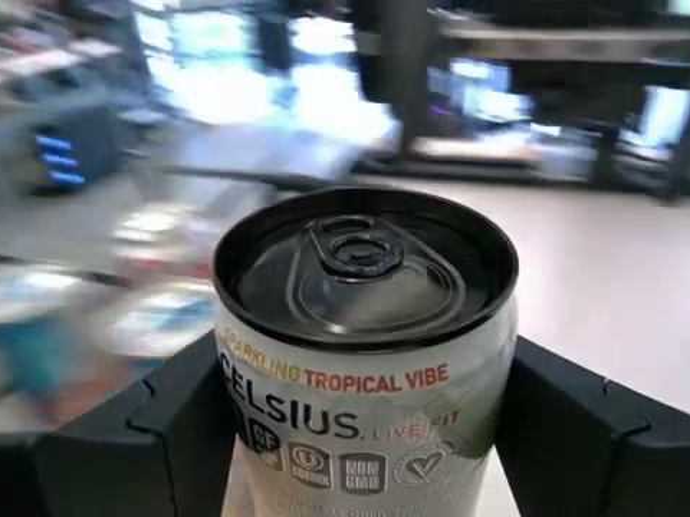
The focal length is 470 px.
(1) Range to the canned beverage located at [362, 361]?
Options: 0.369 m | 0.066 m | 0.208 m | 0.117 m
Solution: 0.066 m
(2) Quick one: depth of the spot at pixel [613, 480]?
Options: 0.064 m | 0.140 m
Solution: 0.064 m
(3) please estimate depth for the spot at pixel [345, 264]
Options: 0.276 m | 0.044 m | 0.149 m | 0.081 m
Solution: 0.081 m
